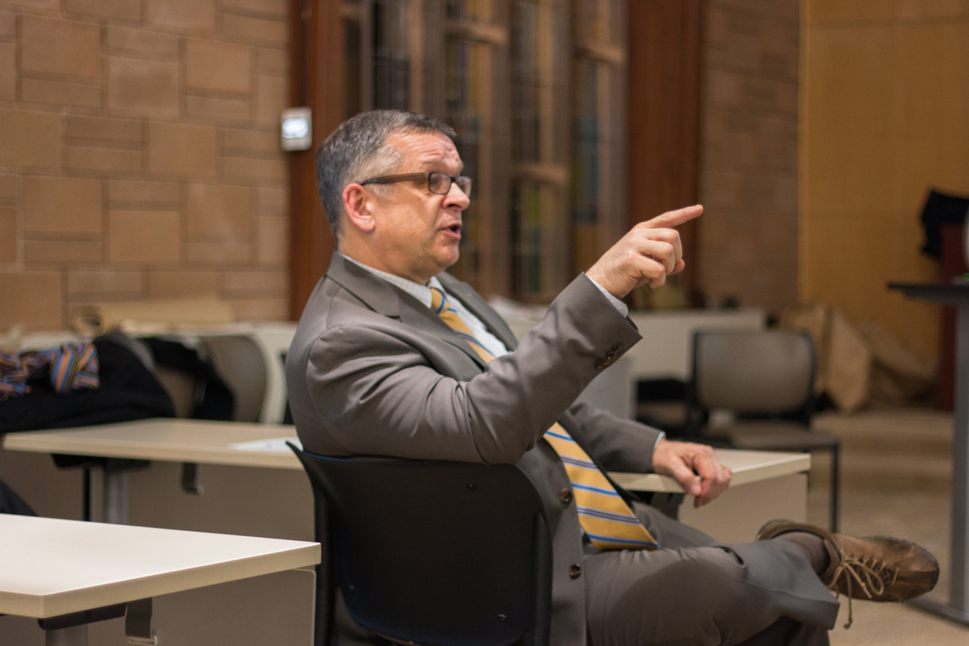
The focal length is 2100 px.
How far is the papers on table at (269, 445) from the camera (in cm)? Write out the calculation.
Edge pixels: (229, 448), (301, 443)
Actual size ≈ 15.1 cm
Size in pixels = √((301 − 229)² + (448 − 443)²) = 72 px
Depth = focal length × actual size / size in pixels = 2100 × 15.1 / 72 = 440.4 cm
